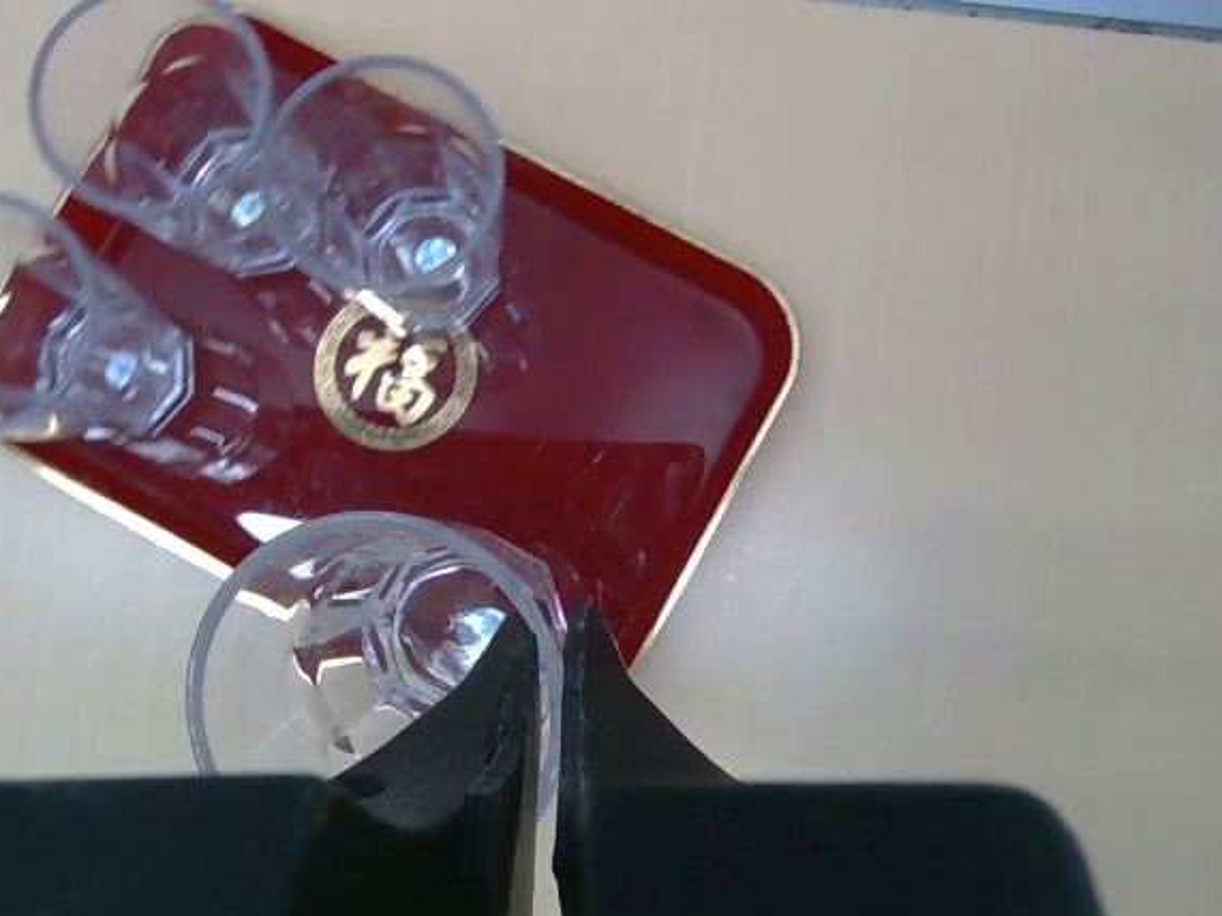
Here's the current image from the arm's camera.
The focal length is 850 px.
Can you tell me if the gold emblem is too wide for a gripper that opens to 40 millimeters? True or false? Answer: true
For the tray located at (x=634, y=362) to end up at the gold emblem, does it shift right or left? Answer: left
